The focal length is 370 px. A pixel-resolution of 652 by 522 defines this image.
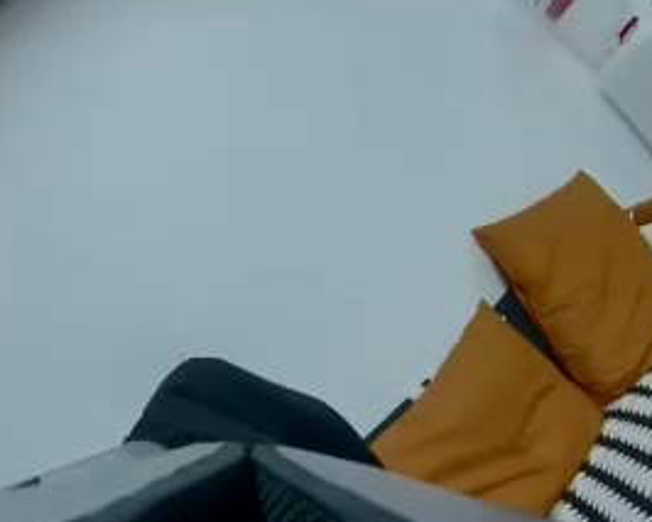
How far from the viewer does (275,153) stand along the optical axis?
1.025 metres

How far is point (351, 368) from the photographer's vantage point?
93.7cm

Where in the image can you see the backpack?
[226, 405]

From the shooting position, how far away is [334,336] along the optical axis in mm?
948

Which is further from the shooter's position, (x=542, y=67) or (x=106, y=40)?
(x=542, y=67)

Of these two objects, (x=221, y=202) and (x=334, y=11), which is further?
(x=334, y=11)

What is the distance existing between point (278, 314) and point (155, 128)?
2.210 ft

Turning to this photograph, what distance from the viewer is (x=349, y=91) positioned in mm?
1085

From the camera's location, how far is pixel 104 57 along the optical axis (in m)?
1.037

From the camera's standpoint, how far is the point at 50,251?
896 millimetres

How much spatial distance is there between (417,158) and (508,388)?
0.653 meters

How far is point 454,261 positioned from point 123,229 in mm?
927

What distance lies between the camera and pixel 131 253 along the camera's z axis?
92.6 cm

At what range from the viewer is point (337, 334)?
95.1 centimetres

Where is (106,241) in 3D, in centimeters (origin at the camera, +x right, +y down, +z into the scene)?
(-61.7, -5.8, 92.4)

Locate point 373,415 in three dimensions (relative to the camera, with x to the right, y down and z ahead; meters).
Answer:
(0.131, 0.393, 0.920)

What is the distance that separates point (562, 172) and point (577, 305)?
47.9cm
